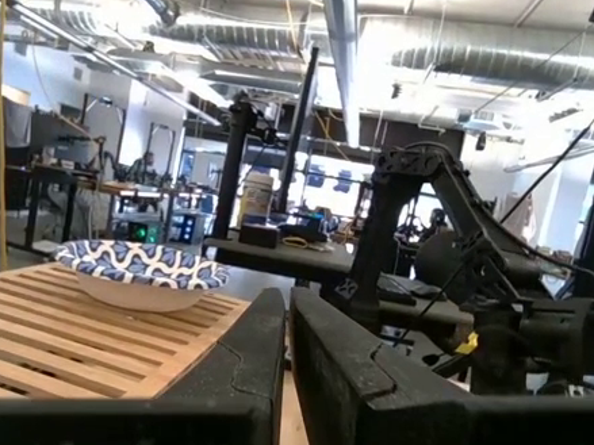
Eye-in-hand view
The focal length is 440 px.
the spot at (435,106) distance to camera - 4.92 meters
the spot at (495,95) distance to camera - 4.86 meters
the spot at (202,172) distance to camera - 4.72 meters
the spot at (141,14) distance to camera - 3.88 meters
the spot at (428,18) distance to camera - 3.79 meters
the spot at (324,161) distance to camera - 4.77 meters
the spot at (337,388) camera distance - 0.07 meters
